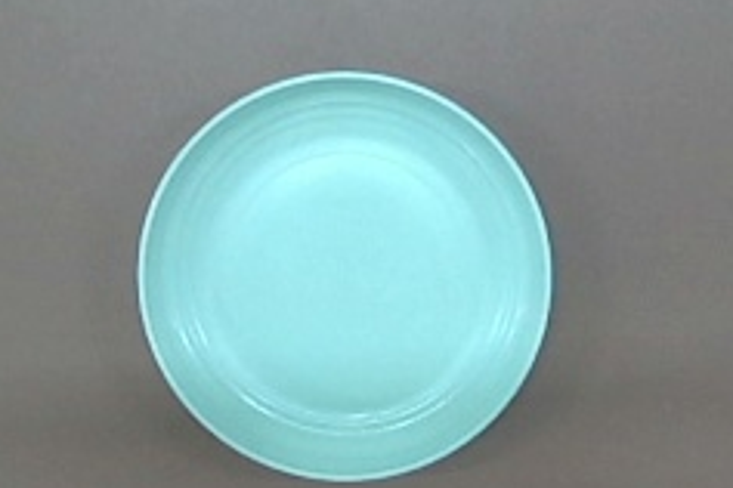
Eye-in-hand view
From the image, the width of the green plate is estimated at 19.8 cm.
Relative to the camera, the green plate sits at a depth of 59.1 cm.
